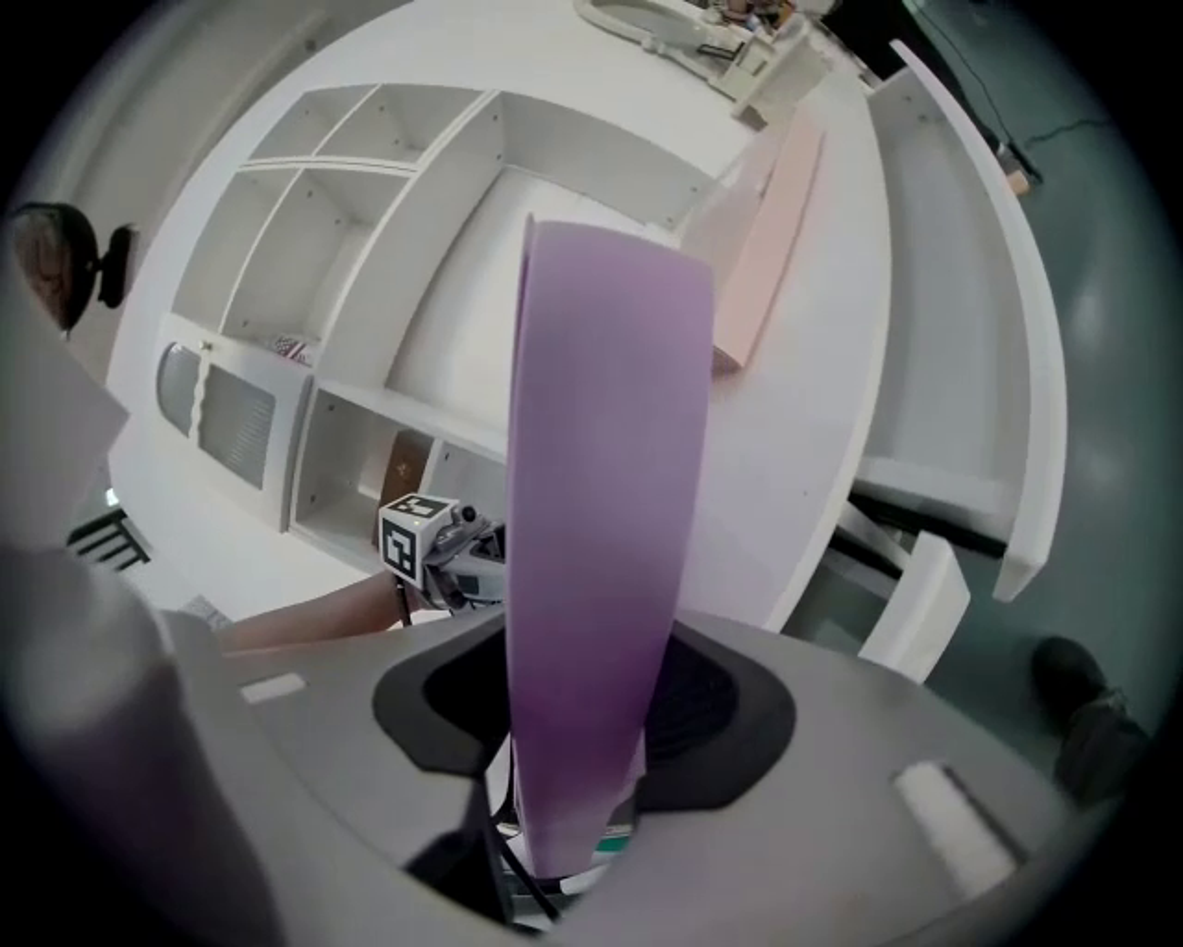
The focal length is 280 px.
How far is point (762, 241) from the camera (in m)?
0.153
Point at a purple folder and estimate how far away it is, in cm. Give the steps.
Position in the image: (601, 557)
Endpoints: (507, 544), (683, 558)
Span in pixels = √((683 − 507)² + (558 − 544)²) = 177 px
Actual span ≈ 4.7 cm
Depth = focal length × actual span / span in pixels = 280 × 4.7 / 177 = 7.4 cm
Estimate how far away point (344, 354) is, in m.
0.387
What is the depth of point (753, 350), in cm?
17.8
